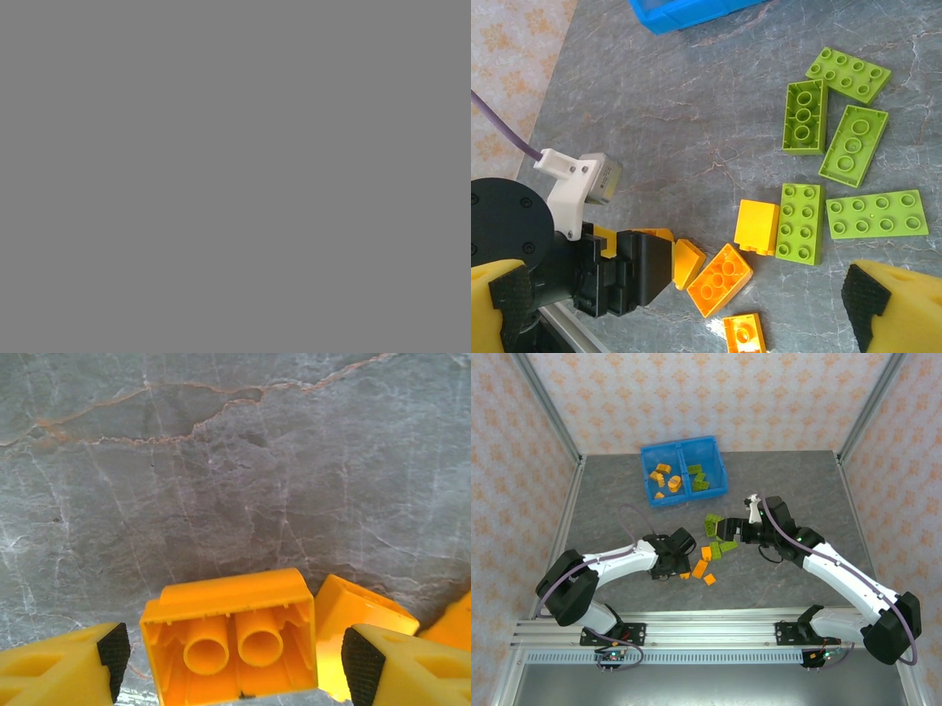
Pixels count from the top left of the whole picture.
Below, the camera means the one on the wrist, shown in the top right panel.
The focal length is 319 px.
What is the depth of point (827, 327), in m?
0.245
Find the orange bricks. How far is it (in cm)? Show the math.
Position in the image: (726, 280)
Edge pixels: (704, 268), (734, 296)
Size in pixels = √((734 − 704)² + (296 − 268)²) = 41 px
Real size ≈ 3.5 cm
Distance = focal length × real size / size in pixels = 319 × 3.5 / 41 = 27.2 cm
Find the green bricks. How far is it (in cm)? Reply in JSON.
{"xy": [804, 116], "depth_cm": 28.7}
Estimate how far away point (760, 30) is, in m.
0.355
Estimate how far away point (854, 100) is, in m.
0.276
